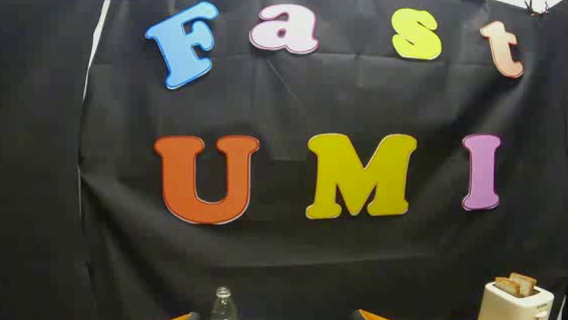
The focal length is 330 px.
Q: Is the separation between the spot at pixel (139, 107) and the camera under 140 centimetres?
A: yes
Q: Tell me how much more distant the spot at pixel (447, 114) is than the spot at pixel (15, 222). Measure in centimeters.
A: 27.7
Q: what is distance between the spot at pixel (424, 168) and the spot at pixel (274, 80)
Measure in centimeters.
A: 52.7
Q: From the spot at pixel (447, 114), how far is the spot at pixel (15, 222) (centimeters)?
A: 126.0
